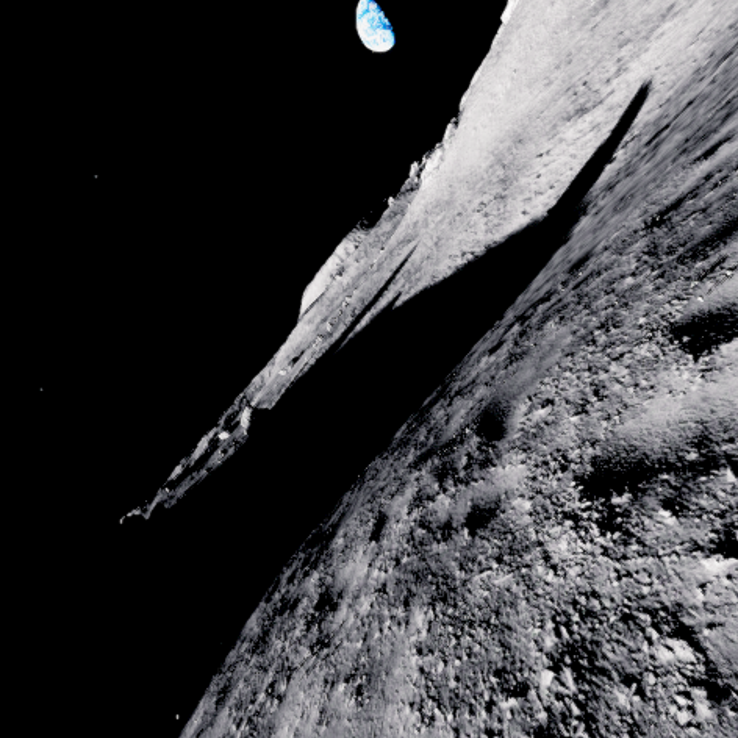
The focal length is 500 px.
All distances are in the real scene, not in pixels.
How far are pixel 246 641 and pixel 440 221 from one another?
6761 centimetres

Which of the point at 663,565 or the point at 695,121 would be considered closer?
the point at 663,565

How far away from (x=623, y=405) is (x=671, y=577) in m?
1.35

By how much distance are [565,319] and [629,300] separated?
4.99 ft

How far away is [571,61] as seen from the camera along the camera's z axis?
47689mm

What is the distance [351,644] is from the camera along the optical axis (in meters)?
4.04

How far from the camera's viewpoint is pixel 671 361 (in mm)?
2920

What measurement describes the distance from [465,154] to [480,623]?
79.6 meters

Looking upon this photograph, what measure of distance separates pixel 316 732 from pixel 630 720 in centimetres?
258

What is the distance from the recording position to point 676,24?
28115 millimetres

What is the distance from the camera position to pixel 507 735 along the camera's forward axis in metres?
2.07

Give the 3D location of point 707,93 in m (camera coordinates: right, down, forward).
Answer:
(8.12, -6.56, 11.82)

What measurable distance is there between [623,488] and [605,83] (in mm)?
41196

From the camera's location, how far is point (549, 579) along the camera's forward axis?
8.45ft

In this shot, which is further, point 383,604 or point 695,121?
point 695,121

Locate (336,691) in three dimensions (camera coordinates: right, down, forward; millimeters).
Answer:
(-223, 2409, 3654)

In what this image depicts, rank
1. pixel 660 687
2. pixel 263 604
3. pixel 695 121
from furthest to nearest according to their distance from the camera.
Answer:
pixel 695 121, pixel 263 604, pixel 660 687

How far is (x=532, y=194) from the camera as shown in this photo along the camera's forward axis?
1449 inches

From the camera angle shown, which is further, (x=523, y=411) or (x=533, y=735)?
(x=523, y=411)

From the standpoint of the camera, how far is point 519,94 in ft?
200

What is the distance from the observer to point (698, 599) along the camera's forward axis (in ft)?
5.78

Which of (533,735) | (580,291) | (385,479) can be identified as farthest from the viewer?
(385,479)

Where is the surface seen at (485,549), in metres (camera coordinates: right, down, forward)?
(0.81, 1.24, 3.35)
